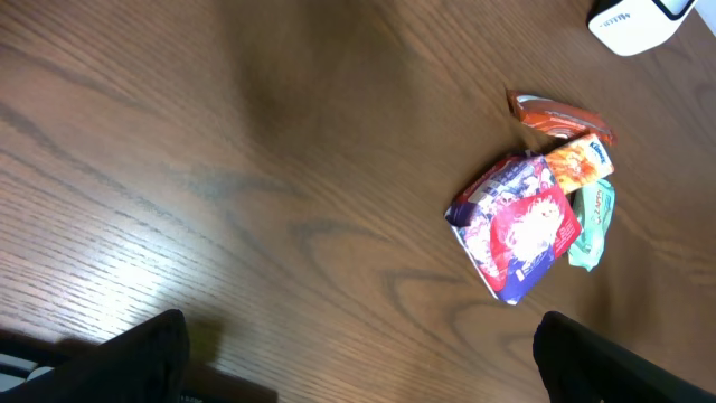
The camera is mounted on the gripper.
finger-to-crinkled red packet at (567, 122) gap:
425 mm
